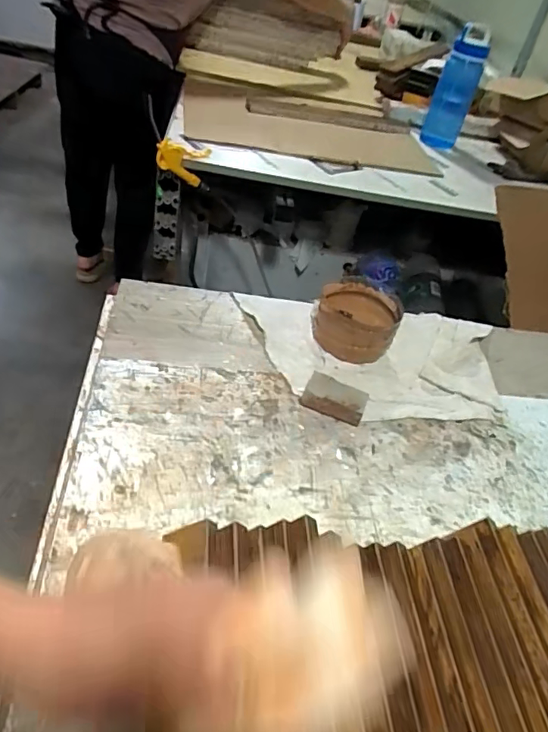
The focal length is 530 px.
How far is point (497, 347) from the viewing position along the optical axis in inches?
30.14

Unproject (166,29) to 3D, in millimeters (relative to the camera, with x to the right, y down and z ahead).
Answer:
(-319, -1001, 1566)

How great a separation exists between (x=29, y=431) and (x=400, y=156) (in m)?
1.316

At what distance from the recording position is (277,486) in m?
0.508

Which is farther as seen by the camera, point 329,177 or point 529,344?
point 329,177

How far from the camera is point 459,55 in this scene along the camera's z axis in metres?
1.303

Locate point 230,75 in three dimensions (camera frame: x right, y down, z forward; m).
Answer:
(-0.137, -0.911, 1.649)

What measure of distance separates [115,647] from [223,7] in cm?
181.1

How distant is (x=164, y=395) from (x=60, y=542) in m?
0.189

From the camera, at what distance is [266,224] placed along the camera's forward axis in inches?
61.80

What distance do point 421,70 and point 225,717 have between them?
5.880ft

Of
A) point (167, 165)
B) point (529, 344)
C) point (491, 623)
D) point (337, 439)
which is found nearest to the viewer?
point (491, 623)

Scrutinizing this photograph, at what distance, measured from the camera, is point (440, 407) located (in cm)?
63.1

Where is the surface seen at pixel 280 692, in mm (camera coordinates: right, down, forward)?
(3, 158, 255)

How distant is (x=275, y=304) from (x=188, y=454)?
29.7 cm

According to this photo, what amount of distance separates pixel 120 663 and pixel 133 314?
467mm

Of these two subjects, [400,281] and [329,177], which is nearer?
[329,177]

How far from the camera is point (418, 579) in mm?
420

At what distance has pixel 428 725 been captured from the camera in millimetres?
341

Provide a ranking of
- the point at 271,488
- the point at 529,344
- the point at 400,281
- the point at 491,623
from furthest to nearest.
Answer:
the point at 400,281, the point at 529,344, the point at 271,488, the point at 491,623

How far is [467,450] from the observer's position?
1.952ft

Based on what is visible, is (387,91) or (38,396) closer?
(387,91)

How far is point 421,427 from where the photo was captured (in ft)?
1.988
